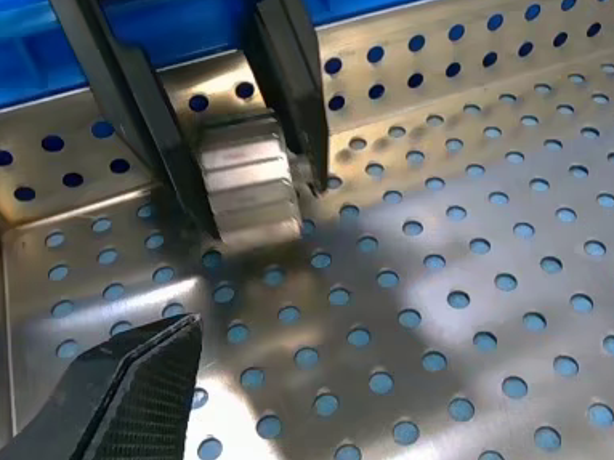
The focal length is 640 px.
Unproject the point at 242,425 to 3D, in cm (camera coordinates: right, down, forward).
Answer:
(-1.6, 4.8, 15.4)

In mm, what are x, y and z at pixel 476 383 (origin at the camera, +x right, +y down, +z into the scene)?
(43, 39, 155)

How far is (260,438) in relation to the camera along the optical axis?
0.151m

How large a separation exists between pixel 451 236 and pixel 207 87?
0.089m

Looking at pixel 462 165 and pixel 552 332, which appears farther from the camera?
pixel 462 165

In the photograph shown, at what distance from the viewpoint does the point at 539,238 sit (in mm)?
185

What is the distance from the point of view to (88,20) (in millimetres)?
156

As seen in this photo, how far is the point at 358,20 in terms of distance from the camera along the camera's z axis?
0.669ft

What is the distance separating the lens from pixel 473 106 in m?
0.231

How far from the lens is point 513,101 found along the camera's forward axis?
22.9cm

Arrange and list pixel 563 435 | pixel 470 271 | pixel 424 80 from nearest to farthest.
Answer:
1. pixel 563 435
2. pixel 470 271
3. pixel 424 80

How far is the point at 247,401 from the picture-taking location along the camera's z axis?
15.9 cm

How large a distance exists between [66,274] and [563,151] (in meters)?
0.163

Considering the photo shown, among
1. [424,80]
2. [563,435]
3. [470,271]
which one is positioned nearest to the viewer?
[563,435]

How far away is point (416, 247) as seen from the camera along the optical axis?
0.188 metres

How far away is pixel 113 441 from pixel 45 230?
15.3cm

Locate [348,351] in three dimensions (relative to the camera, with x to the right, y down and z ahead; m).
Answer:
(0.011, 0.032, 0.166)

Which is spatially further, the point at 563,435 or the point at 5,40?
the point at 5,40

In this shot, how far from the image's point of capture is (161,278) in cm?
19.0

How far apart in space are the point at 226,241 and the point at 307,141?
0.125 ft

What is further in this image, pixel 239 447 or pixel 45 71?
pixel 45 71

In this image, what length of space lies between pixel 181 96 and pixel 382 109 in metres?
0.071

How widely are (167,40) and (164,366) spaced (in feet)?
0.466
